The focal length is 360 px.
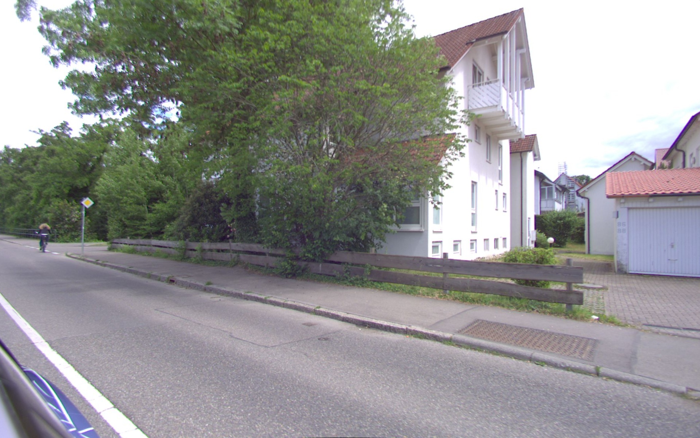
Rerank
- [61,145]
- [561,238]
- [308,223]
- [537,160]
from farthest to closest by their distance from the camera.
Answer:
[61,145]
[561,238]
[537,160]
[308,223]

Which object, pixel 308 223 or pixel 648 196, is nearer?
pixel 308 223

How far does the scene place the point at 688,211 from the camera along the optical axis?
36.7 ft

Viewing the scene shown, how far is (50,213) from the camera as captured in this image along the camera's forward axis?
1581 inches

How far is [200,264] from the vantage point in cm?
1365

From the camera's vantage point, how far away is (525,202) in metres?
24.4

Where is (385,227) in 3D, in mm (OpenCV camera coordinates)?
(1005, 243, 8845)

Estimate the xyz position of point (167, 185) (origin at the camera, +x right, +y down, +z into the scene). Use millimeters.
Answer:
(-11148, -1999, 22966)

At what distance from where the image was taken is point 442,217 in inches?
546

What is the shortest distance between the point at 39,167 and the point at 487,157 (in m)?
48.2

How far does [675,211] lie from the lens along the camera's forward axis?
11.4 meters

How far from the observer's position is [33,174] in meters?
50.1

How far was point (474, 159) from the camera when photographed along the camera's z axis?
17.3 meters

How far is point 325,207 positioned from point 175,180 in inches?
623

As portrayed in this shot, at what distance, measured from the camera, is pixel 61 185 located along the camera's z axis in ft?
133

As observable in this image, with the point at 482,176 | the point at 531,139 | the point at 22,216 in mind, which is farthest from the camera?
the point at 22,216

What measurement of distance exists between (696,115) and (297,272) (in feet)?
55.3

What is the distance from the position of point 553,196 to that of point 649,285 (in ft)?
100

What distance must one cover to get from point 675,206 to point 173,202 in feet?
73.1

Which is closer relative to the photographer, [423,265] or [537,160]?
[423,265]

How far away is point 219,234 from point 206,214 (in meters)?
1.10

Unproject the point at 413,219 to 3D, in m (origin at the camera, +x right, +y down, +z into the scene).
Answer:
(2.50, 0.08, 13.19)

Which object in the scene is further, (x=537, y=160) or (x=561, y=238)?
(x=561, y=238)
